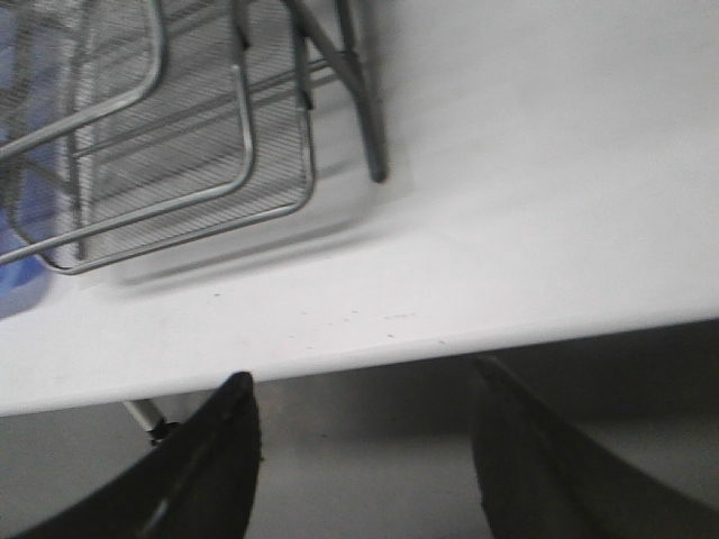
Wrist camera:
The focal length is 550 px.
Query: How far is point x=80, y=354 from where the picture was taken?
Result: 45 cm.
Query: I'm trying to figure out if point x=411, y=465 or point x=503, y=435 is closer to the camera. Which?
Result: Point x=503, y=435.
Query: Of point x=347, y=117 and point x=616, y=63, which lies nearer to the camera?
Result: Point x=616, y=63.
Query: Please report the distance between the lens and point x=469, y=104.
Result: 35 cm.
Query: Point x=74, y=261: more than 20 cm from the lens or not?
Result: Yes.
